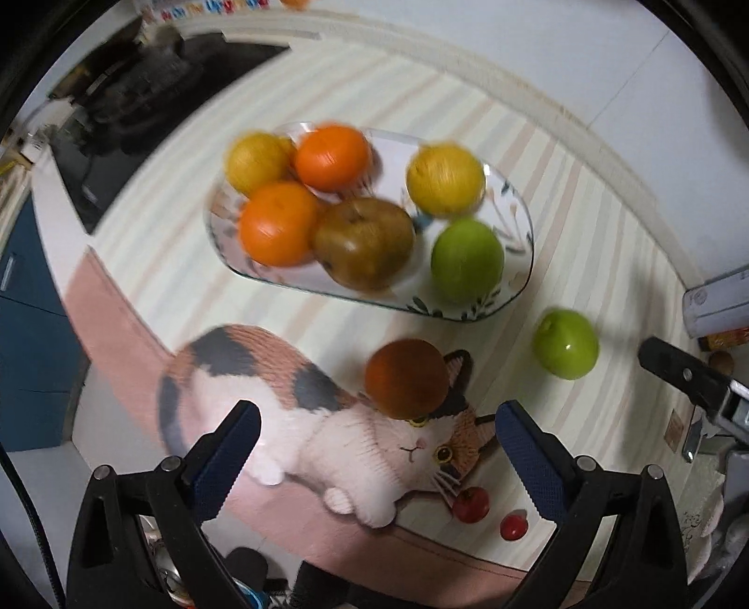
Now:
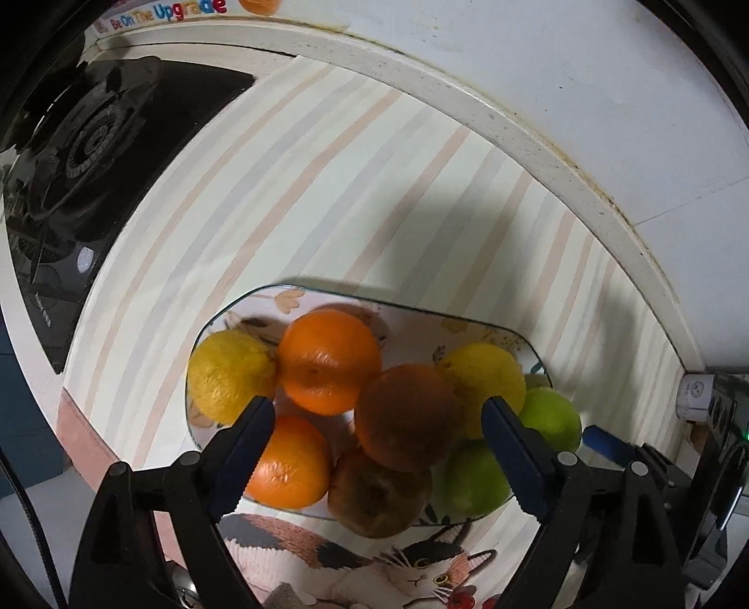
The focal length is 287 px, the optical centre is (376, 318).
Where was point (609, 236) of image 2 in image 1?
[569, 140]
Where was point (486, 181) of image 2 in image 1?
[457, 98]
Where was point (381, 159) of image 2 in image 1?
[379, 84]
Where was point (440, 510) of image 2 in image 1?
[430, 302]
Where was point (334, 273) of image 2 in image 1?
hidden
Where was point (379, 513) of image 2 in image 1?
[360, 224]
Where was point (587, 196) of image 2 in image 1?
[540, 107]
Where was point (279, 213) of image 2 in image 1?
[306, 107]
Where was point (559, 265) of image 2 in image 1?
[523, 150]
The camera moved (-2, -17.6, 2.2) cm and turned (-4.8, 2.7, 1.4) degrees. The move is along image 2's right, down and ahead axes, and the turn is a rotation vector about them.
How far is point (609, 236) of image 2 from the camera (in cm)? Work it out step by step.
Match in image 1: (569, 140)
Lens distortion: too large to triangulate
Depth by eye ≈ 23.4 cm
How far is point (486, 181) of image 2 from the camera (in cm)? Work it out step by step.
Match in image 1: (457, 98)
Lens distortion: too large to triangulate
Depth by eye ≈ 23.5 cm
